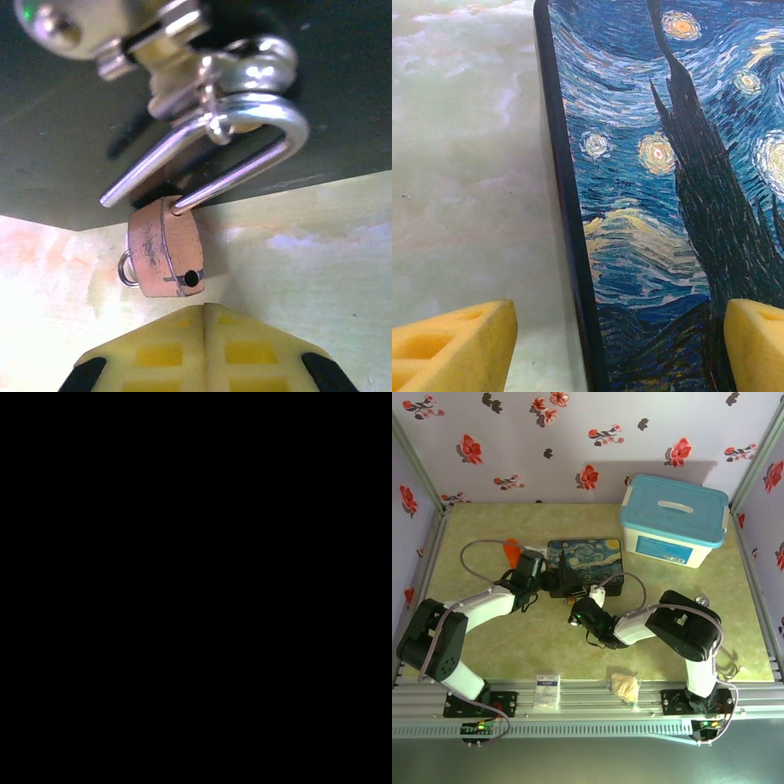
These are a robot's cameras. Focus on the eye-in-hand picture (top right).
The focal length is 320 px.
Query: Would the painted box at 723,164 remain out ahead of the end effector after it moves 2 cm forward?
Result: Yes
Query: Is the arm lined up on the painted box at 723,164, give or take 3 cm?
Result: No
